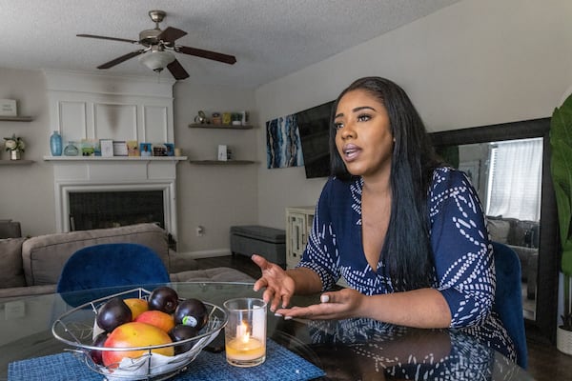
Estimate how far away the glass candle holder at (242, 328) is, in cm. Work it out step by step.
Opposite edges: (245, 298), (245, 367)
Actual span ~ 14.2 cm
Span in pixels = 367 - 298 = 69 px
Focal length ~ 440 px
Distance = focal length * actual span / span in pixels = 440 * 14.2 / 69 = 90.6 cm
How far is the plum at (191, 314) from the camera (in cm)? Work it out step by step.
Opposite edges: (175, 309), (207, 317)
Actual span ~ 6.1 cm
Span in pixels = sqrt((207 - 175)**2 + (317 - 309)**2) = 33 px
Distance = focal length * actual span / span in pixels = 440 * 6.1 / 33 = 81.3 cm
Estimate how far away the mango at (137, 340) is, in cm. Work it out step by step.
Opposite edges: (101, 353), (171, 338)
Actual span ~ 11.7 cm
Span in pixels = sqrt((171 - 101)**2 + (353 - 338)**2) = 72 px
Distance = focal length * actual span / span in pixels = 440 * 11.7 / 72 = 71.5 cm
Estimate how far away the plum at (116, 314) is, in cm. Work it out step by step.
Opposite edges: (96, 323), (129, 306)
Actual span ~ 6.5 cm
Span in pixels = sqrt((129 - 96)**2 + (323 - 306)**2) = 37 px
Distance = focal length * actual span / span in pixels = 440 * 6.5 / 37 = 77.3 cm
